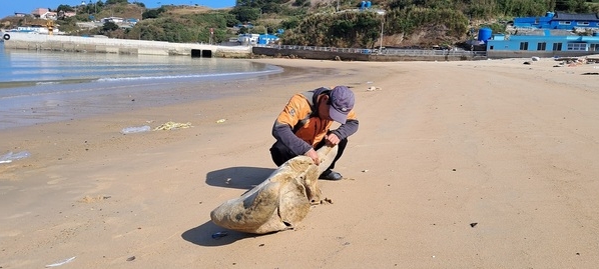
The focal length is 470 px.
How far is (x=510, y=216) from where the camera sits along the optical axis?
11.0 feet

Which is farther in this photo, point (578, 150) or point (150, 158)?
point (150, 158)

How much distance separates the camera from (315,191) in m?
3.72

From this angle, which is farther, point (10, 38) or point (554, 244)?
point (10, 38)

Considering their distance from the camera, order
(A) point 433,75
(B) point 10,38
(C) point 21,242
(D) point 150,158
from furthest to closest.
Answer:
(B) point 10,38
(A) point 433,75
(D) point 150,158
(C) point 21,242

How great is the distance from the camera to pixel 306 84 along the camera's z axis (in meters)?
20.6

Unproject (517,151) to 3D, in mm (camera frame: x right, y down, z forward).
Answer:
(2403, 188, 5211)

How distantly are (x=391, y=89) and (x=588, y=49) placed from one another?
4148 cm

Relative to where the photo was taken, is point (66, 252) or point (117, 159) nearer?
point (66, 252)

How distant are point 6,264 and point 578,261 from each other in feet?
11.4

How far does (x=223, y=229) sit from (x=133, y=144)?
4389 millimetres

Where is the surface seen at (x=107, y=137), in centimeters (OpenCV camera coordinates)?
(-322, 5, 794)

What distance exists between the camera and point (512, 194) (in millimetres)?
3793

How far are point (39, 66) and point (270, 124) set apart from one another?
29.4m

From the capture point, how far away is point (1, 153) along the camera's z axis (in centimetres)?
675

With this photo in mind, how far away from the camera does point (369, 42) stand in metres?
69.6

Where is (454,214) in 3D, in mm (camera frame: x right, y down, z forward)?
(1122, 581, 3425)

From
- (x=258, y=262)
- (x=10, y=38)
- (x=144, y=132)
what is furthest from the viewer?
(x=10, y=38)

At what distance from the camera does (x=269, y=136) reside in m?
7.27

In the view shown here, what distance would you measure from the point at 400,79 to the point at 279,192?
18199mm

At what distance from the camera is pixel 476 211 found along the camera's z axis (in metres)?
3.46

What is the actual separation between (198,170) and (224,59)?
6253cm

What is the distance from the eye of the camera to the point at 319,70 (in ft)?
117
